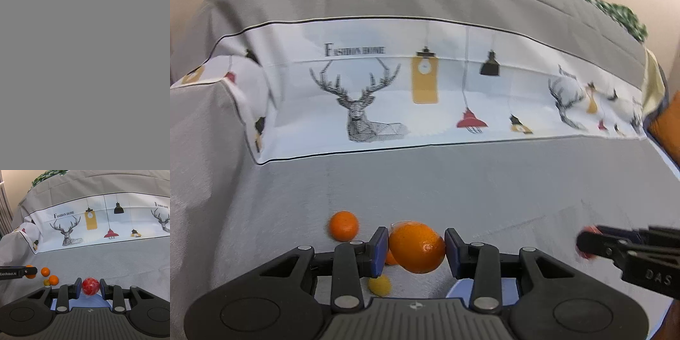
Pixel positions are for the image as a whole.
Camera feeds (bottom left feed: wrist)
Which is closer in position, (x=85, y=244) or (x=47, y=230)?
(x=85, y=244)

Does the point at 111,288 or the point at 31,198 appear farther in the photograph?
the point at 31,198

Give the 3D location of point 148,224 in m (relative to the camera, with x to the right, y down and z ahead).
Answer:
(0.382, -0.191, 0.478)

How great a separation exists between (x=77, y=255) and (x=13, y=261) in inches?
12.48

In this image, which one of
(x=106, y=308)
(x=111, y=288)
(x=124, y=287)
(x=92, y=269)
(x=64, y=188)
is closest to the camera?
(x=106, y=308)

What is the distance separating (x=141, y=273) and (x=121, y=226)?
1.058 ft

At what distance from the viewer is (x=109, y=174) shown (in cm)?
40.6

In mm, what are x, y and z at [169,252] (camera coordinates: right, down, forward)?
(379, -14, 318)

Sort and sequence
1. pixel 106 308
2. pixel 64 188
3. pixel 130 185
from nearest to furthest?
pixel 106 308 → pixel 130 185 → pixel 64 188

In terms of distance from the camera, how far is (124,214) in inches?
19.46

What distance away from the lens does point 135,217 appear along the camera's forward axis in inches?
19.02

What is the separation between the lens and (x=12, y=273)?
141 millimetres

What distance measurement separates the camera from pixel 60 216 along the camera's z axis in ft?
1.850

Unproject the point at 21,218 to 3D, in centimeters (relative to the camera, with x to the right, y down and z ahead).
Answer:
(-50.1, -28.6, 61.4)

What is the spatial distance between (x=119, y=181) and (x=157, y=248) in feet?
1.357

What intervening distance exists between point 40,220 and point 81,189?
1.056ft

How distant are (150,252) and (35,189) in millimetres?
792

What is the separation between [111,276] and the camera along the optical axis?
321mm

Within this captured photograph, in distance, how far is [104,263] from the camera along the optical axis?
0.377m

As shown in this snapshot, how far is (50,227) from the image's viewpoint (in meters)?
0.579

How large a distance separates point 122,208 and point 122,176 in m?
0.207

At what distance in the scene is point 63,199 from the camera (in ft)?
1.702

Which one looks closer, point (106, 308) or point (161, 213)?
point (106, 308)
